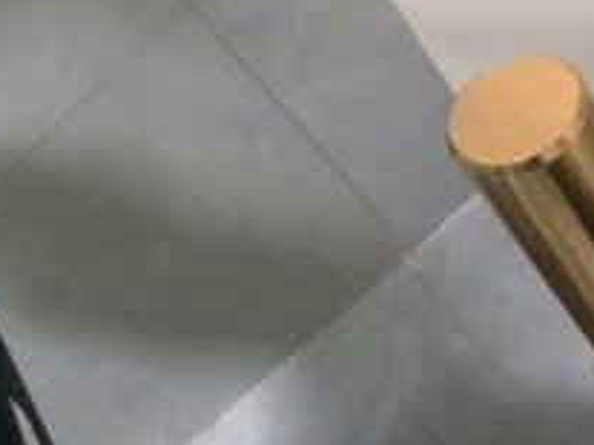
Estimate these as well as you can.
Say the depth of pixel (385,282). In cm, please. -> 90.0 cm
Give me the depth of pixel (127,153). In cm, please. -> 70.3 cm
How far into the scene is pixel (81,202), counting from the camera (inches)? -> 28.4 in
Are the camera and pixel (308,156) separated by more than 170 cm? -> No
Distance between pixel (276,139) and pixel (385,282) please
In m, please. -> 0.224 m
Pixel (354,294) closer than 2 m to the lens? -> Yes
